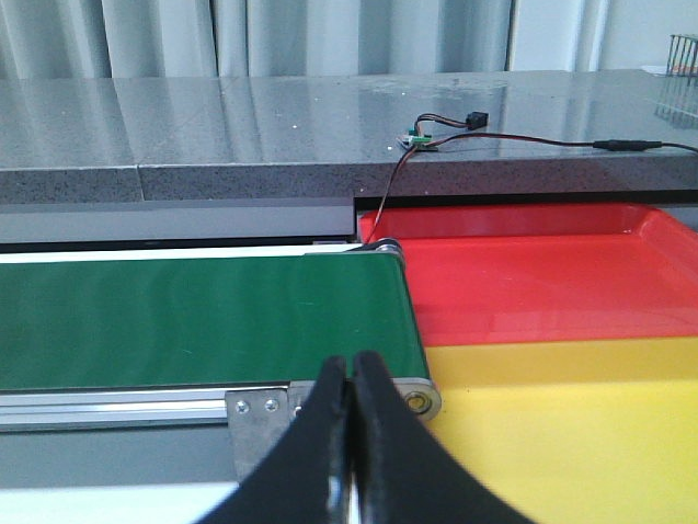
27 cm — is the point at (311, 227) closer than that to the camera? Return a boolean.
False
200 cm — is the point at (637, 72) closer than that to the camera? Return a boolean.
True
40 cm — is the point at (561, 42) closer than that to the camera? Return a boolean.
False
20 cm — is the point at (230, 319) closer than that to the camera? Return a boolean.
False
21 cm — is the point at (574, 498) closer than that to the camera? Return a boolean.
False
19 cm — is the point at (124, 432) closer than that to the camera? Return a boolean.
False
